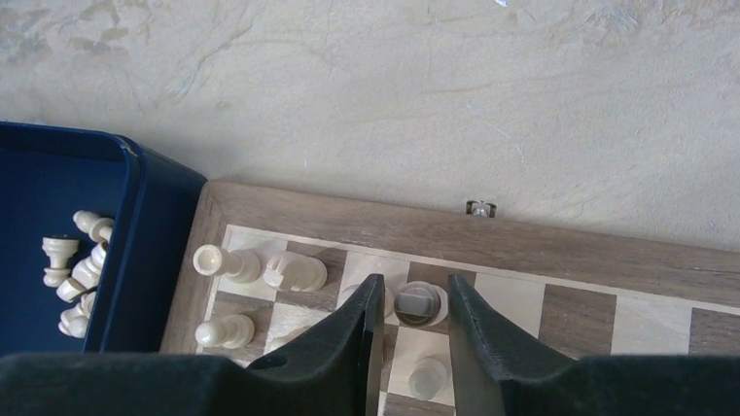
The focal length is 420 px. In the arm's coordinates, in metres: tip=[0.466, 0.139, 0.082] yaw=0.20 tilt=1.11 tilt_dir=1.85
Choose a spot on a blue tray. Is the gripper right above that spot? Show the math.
Blue tray: pixel (70, 169)
Where the gripper would land: (415, 283)
Error right in the image ≈ -0.224 m
Error up in the image ≈ 0.079 m
Image right, in the arm's axes = (cos(yaw), sin(yaw)) = (cos(0.20), sin(0.20)) = (0.980, 0.199)
Image up, in the arm's axes = (-sin(yaw), cos(yaw)) = (-0.199, 0.980)
Move = error right · image right + error up · image up = -0.224 · (0.980, 0.199) + 0.079 · (-0.199, 0.980) = (-0.235, 0.033) m
Goal = tip + move = (0.466, 0.139) + (-0.235, 0.033) = (0.231, 0.172) m
Length of the move = √((-0.235)² + 0.033²) = 0.237 m
Lined up (within 0.02 m)? 0.237 ≥ 0.02, so no
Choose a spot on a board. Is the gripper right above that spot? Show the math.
Board: pixel (640, 296)
Where the gripper would land: (415, 283)
Error right in the image ≈ 0.089 m
Error up in the image ≈ -0.003 m
Image right, in the arm's axes = (cos(yaw), sin(yaw)) = (cos(0.20), sin(0.20)) = (0.980, 0.199)
Image up, in the arm's axes = (-sin(yaw), cos(yaw)) = (-0.199, 0.980)
Move = error right · image right + error up · image up = 0.089 · (0.980, 0.199) + (-0.003) · (-0.199, 0.980) = (0.088, 0.015) m
Goal = tip + move = (0.466, 0.139) + (0.088, 0.015) = (0.554, 0.154) m
Length of the move = √(0.088² + 0.015²) = 0.089 m
Lined up (within 0.02 m)? 0.089 ≥ 0.02, so no
